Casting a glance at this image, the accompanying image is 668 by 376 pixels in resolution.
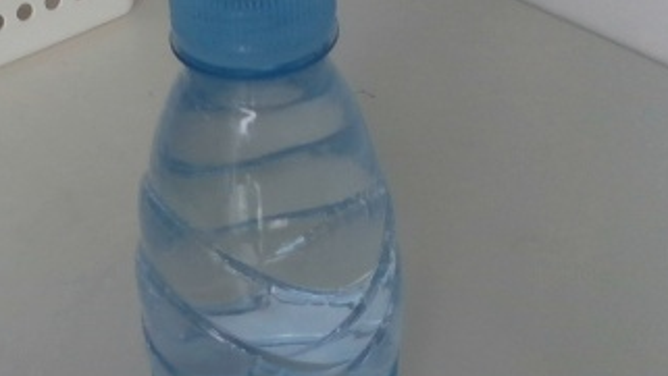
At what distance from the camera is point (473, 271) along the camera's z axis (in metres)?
0.363

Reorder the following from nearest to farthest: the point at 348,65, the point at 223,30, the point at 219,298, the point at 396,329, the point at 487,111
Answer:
1. the point at 223,30
2. the point at 219,298
3. the point at 396,329
4. the point at 487,111
5. the point at 348,65

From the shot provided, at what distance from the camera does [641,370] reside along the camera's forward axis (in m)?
0.329

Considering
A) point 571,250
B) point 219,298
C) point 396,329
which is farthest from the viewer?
point 571,250

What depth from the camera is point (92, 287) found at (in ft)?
1.147

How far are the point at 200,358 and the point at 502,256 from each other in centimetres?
18.5

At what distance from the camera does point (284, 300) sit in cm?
20.1

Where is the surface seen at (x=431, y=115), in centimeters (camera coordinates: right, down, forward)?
(4.4, -3.3, 44.3)

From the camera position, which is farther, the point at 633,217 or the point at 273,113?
the point at 633,217

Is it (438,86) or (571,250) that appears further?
(438,86)

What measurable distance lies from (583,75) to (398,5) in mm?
109

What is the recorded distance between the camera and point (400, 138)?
0.428m

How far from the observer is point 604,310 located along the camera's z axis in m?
0.351

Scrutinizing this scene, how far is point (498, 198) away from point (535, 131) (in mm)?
52

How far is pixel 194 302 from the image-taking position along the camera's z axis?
20.3 centimetres

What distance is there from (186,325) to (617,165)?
0.856 ft

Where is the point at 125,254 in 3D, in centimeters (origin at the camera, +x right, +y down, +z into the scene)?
(-8.2, 2.6, 36.5)

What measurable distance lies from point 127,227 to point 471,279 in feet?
0.448

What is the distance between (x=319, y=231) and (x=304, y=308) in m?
0.018

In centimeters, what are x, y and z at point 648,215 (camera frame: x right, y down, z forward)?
(12.3, 1.1, 39.2)

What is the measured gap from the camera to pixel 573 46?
0.492 metres

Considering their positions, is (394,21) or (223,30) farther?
(394,21)

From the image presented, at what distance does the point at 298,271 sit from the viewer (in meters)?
0.199
